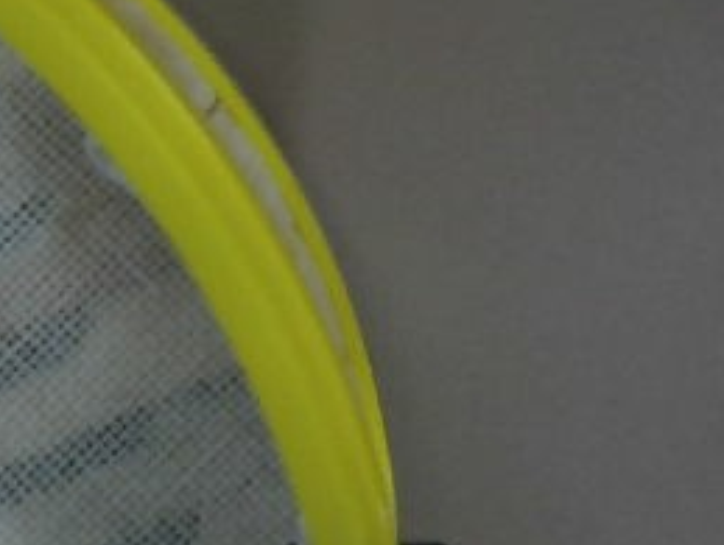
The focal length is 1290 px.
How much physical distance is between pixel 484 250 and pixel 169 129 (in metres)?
0.080

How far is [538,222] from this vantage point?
7.13 inches

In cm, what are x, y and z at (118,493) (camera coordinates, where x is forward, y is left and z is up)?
(15.5, 2.9, -2.6)

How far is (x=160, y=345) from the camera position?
0.495ft

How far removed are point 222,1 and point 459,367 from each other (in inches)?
2.40

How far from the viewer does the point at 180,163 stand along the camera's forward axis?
0.361 ft

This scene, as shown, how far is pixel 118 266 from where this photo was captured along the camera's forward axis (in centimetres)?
14.9

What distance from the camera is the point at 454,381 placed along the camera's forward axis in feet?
0.608

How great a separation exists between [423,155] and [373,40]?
0.017m

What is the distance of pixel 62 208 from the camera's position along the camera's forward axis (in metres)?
0.148

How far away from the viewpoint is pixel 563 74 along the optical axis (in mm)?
177

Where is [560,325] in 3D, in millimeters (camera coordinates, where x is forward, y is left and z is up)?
(184, -28, -7)

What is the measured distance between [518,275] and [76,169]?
0.066 metres

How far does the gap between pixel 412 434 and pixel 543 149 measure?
0.044 meters

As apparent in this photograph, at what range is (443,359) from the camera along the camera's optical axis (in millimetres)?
184

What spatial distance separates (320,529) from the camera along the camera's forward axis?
0.391 feet

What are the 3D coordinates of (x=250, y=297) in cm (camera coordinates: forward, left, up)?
(11.4, 1.0, -0.2)
